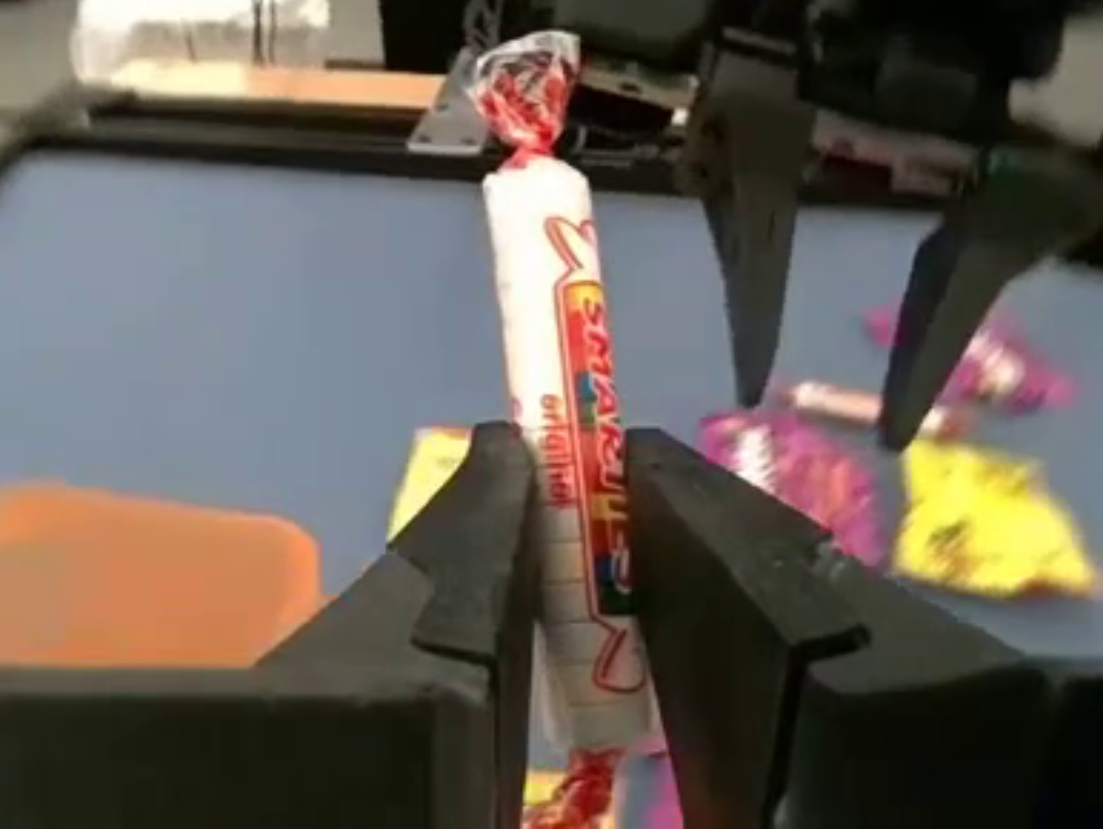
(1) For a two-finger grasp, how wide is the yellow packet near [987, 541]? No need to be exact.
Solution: Roughly 7 centimeters
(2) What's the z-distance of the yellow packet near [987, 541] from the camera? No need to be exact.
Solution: Roughly 35 centimeters
